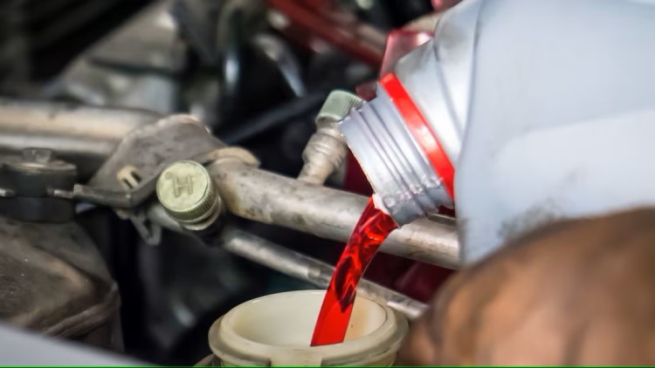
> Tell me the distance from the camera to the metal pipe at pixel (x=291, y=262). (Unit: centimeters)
52.2
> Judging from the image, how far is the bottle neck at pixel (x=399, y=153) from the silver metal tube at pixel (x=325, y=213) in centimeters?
8.6
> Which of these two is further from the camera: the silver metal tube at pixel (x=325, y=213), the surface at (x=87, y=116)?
surface at (x=87, y=116)
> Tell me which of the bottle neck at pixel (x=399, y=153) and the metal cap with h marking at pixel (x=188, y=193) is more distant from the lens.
metal cap with h marking
